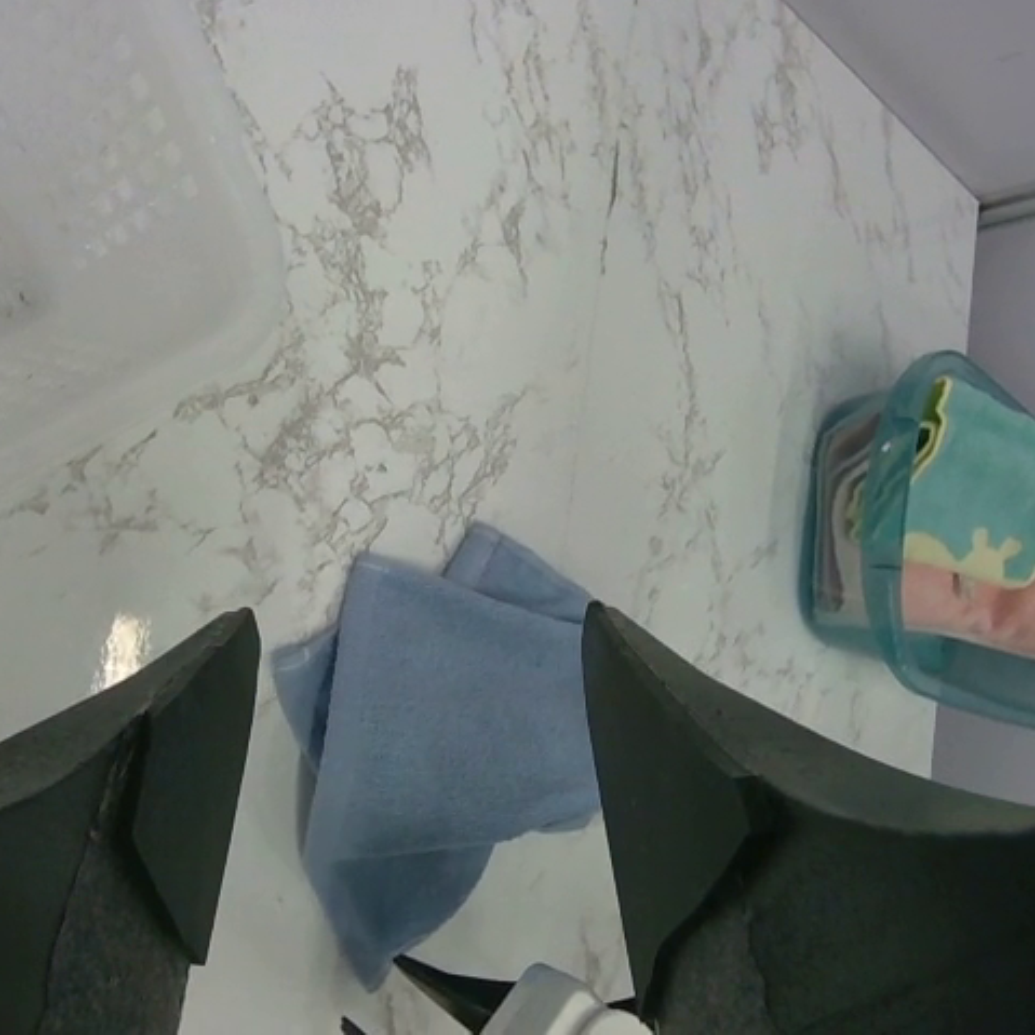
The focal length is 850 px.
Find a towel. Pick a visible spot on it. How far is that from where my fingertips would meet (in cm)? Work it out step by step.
Where the fingertips would meet: pixel (415, 625), depth: about 14.9 cm
Towel: pixel (1005, 485), depth: about 68.1 cm
Ahead = object depth - fingertip depth = 68.1 - 14.9 = 53.2 cm
Right of the fingertips: about 47.3 cm
Down from the fingertips: about -4.7 cm
Total distance = sqrt(ahead^2 + right^2 + down^2) = sqrt(53.2^2 + 47.3^2 + (-4.7)^2) = 71.3 cm
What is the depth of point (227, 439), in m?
0.363
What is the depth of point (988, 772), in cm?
79.1
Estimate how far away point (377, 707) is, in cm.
39.1
